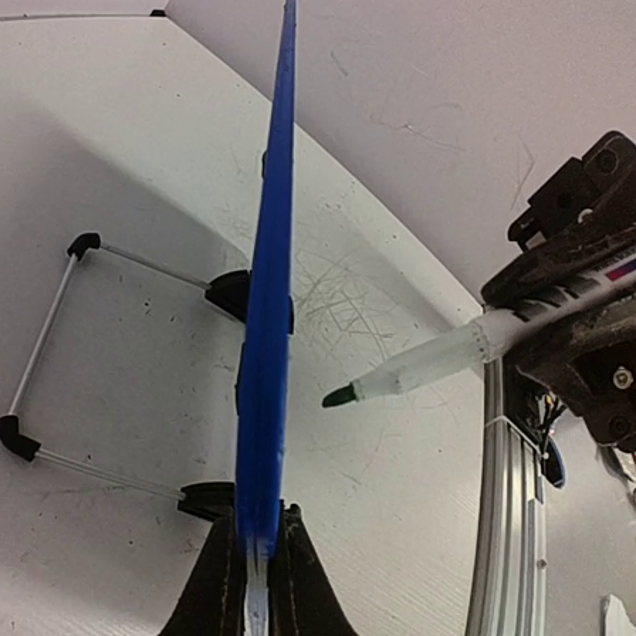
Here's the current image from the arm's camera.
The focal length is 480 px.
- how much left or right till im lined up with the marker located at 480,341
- Right 1.7 in
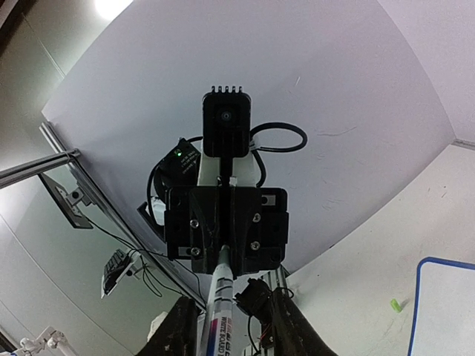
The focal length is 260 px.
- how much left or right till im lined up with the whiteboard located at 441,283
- Right 10.0 in
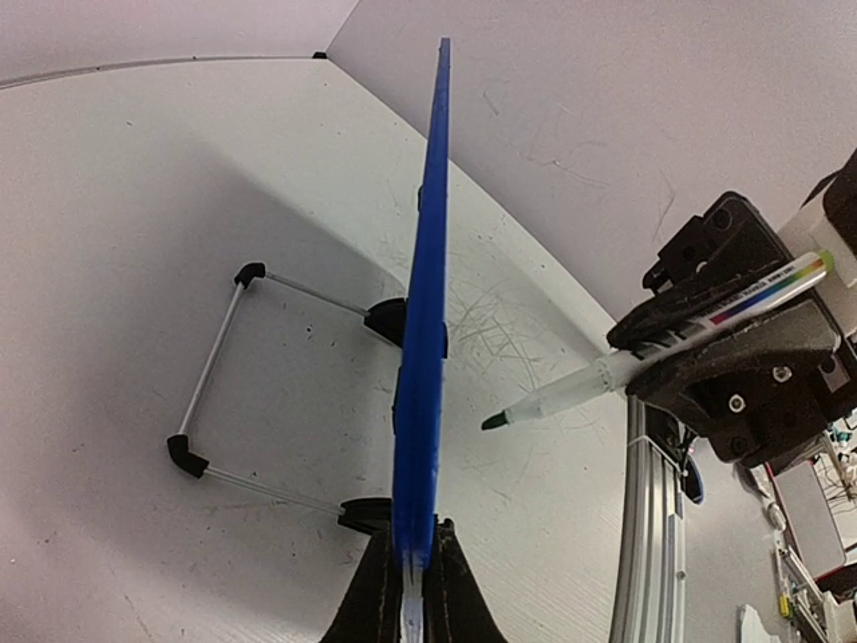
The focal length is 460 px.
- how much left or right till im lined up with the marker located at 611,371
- Right 2.0 in
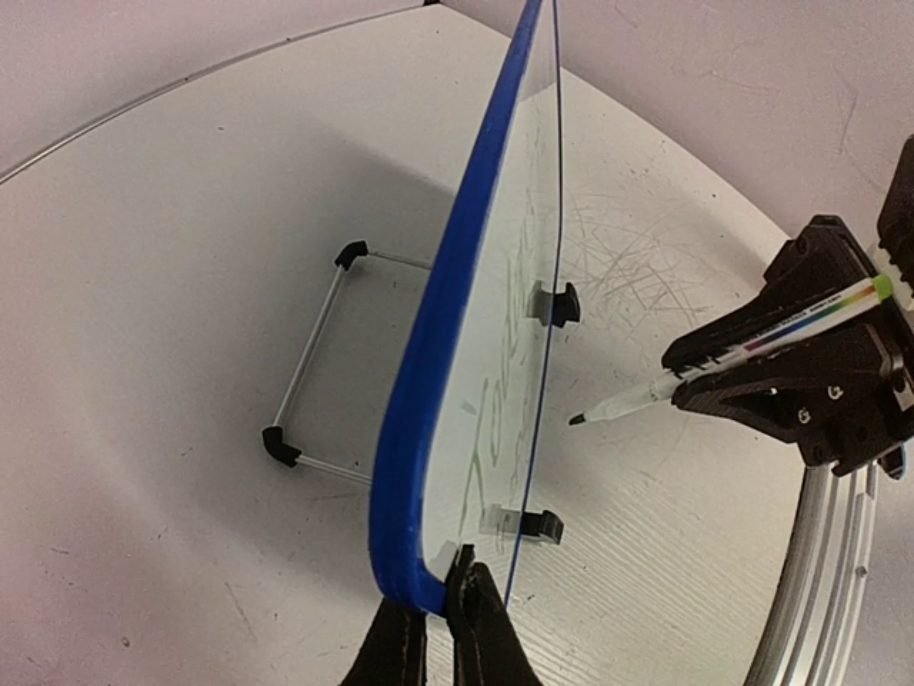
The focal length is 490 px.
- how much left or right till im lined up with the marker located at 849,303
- Right 5.5 in
